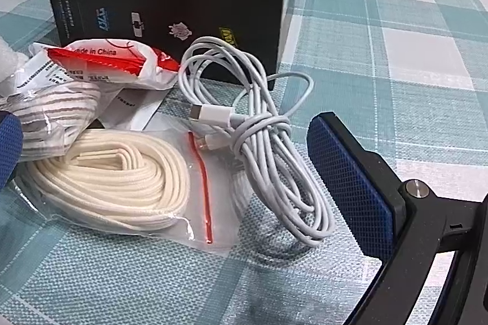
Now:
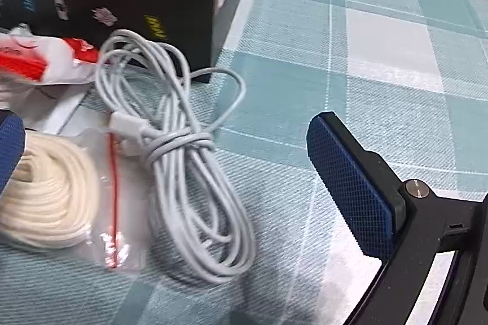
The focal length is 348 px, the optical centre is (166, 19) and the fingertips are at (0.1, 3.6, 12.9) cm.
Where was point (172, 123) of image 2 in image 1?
[257, 109]
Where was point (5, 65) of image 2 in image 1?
[101, 62]
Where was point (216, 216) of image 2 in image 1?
[298, 191]
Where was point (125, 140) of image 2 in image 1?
[208, 134]
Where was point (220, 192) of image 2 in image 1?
[301, 168]
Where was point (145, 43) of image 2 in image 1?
[227, 46]
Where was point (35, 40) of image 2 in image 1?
[129, 42]
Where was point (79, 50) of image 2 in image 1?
[160, 59]
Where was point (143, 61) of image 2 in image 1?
[223, 63]
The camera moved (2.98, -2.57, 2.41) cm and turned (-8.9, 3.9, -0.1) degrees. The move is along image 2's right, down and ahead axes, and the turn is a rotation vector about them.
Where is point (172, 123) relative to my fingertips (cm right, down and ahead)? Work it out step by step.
In image 1: (257, 109)
Lens distortion: small
With the camera's turn undone = (257, 109) rotated by (8.9, -3.9, 0.1) degrees = (230, 52)
Shift in y = 52 - 123 = -71 px
Pixels from centre = 52 - 19 = 33 px
Depth = (focal length * move down - pixels from centre * move ahead) / shift = (348 * (-2.57) - 33 * 2.41) / (-71) = (-894.36 - 79.53) / (-71) = -973.89 / (-71) = 13.7 cm
Right of the camera: about 0.3 cm
Down from the camera: about 4.3 cm
Offset = (right, down, depth) - fingertips = (0.3, 4.3, 13.7) - (0.1, 3.6, 12.9) = (0.2, 0.7, 0.8) cm
Is that point where the fingertips would close? maybe
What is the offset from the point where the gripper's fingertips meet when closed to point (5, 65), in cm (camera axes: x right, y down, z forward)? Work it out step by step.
In image 1: (101, 62)
Lens distortion: too large to triangulate
Estimated depth: about 14.4 cm
Right of the camera: about -7.3 cm
Down from the camera: about 2.1 cm
Offset = (right, down, depth) - fingertips = (-7.3, 2.1, 14.4) - (0.1, 3.6, 12.9) = (-7.4, -1.5, 1.5) cm
Is that point where the fingertips would close? no
